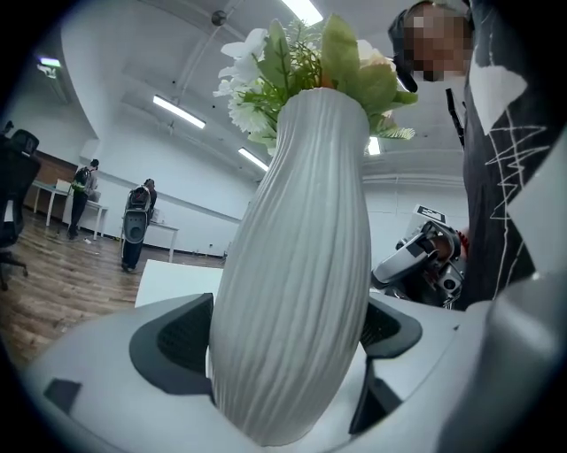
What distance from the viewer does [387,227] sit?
3215 millimetres

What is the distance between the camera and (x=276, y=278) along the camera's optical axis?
6.5cm

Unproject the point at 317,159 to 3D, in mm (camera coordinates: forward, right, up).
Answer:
(81, 22, 43)

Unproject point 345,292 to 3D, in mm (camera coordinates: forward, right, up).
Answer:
(64, 33, -36)

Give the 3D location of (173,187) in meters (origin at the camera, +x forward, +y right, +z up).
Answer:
(3.057, -3.135, 1.097)

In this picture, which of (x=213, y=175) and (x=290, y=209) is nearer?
(x=290, y=209)

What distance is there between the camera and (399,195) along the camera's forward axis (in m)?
3.381

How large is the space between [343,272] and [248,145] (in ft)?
13.235

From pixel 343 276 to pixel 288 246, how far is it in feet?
0.110

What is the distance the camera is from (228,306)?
2.61 inches

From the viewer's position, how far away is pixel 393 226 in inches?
125.10

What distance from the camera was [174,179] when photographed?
3044 millimetres

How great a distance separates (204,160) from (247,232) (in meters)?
4.772

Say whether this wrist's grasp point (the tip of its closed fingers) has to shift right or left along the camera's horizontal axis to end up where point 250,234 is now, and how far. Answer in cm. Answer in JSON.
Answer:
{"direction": "left", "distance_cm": 2.8}

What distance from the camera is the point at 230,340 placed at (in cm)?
6.0

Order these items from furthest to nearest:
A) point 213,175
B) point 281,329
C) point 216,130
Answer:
point 213,175 > point 216,130 > point 281,329

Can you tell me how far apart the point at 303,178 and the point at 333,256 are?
4.9 cm

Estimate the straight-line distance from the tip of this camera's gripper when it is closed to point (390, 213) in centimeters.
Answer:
445.1

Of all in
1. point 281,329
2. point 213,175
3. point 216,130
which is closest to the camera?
point 281,329

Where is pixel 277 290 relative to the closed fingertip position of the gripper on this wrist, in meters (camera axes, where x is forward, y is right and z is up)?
(-0.047, -0.011, 0.021)

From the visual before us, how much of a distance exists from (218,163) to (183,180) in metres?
1.272

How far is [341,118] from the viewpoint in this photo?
8.5cm

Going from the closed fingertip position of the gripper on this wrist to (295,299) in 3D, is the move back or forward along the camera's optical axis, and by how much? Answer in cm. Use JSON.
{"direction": "back", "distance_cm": 4.9}

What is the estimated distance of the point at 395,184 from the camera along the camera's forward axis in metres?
3.490

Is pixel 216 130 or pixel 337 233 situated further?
pixel 216 130

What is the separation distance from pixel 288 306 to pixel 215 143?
446.5 centimetres

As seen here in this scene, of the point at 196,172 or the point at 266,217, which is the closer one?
the point at 266,217
